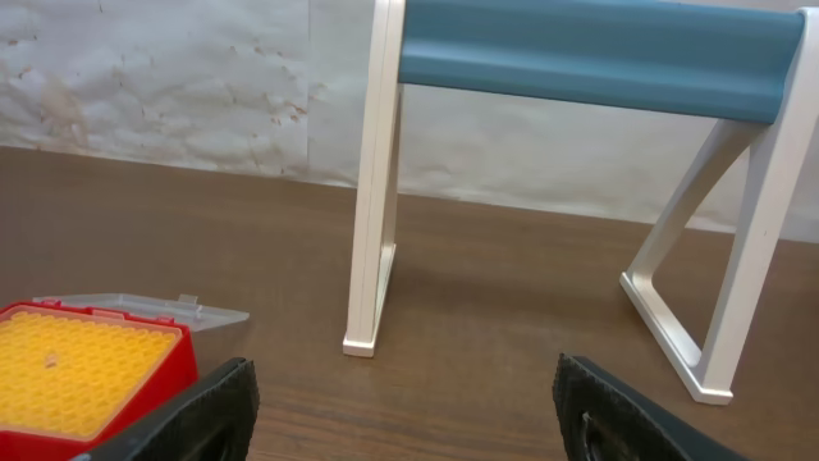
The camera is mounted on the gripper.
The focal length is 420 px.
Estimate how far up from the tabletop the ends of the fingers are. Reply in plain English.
The tips are 0.186 meters up.
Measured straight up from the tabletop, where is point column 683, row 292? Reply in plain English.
It's 0.000 meters up.
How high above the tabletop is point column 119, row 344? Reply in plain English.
It's 0.060 meters up.
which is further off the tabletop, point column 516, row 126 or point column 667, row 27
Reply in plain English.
Point column 667, row 27 is higher.
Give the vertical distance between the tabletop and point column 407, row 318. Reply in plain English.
Its height is 0.000 meters.
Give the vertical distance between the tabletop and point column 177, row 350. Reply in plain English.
It's 0.057 meters up.
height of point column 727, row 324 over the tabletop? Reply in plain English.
Its height is 0.068 meters.
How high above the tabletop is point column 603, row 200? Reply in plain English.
It's 0.026 meters up.
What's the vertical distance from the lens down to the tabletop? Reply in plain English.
It's 0.261 meters up.
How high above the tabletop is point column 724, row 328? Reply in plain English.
It's 0.066 meters up.
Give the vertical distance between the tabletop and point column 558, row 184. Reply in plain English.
It's 0.042 meters up.
